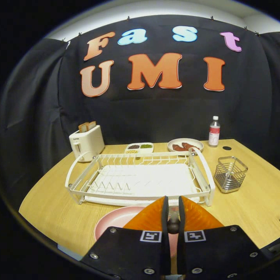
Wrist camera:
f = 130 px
Input: How much distance lies between the small divided dish seen at (140, 148) and the wooden table seen at (262, 194), point to point?
Output: It comes to 24.8in.
Input: How much distance lies between the pink plate seen at (114, 223) and the bottle seen at (214, 131), point to point?
Output: It comes to 25.6in.
Input: How much distance lies between the point at (171, 193) and the white toaster seen at (87, 142), point to point?
Output: It comes to 17.5in.
